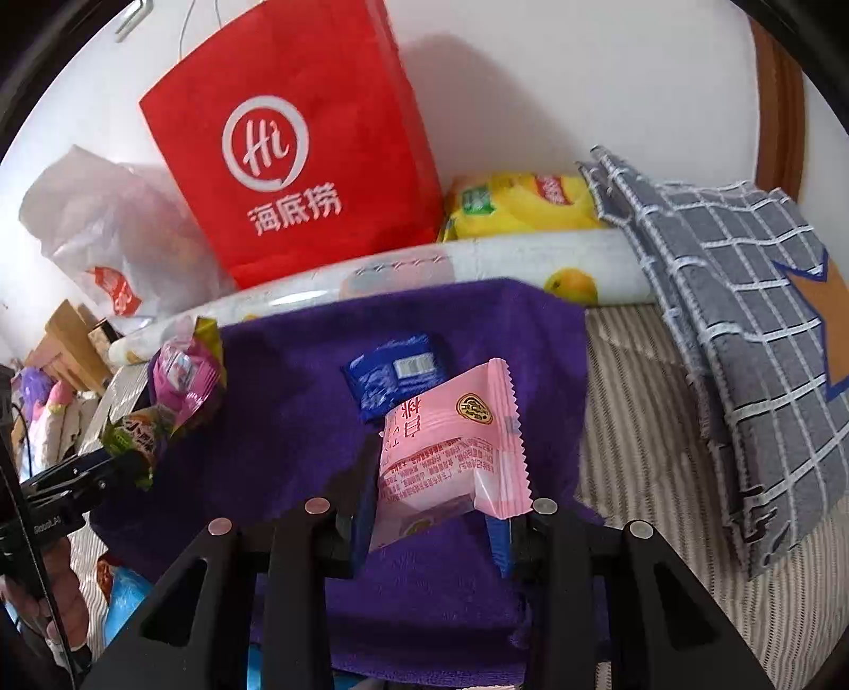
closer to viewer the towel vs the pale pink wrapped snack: The pale pink wrapped snack.
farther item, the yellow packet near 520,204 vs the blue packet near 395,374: The yellow packet.
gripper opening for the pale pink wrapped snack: 1.7 in.
